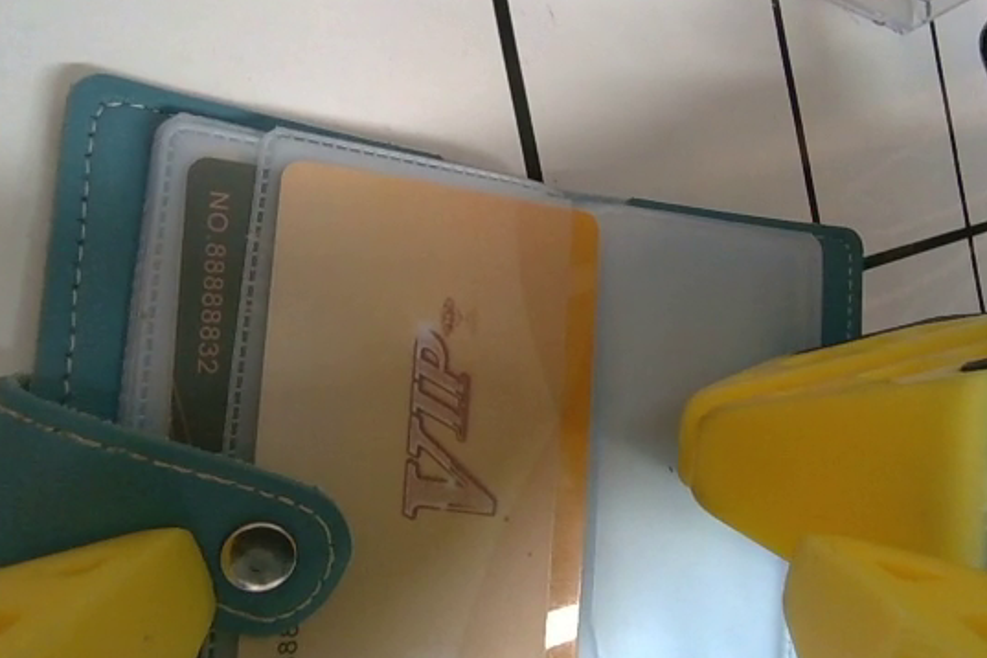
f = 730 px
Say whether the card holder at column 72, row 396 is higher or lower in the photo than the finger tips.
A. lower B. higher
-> B
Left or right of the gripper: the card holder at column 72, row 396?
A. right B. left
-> B
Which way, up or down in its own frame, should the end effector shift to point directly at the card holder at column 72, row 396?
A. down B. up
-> B
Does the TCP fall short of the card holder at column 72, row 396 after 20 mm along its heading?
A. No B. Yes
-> A
